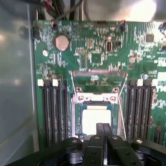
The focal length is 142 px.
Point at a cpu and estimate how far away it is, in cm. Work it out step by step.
Location: (94, 115)
Edge pixels: (81, 122), (111, 122)
Apparent span = 111 − 81 = 30 px
True span ≈ 4.3 cm
Distance = focal length × true span ÷ apparent span = 142 × 4.3 ÷ 30 = 20.4 cm
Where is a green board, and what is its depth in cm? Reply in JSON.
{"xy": [94, 46], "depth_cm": 19.7}
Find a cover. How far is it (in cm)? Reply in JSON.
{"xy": [98, 73], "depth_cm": 20.4}
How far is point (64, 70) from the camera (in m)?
0.204
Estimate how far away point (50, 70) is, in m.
0.204
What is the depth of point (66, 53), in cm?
20.0
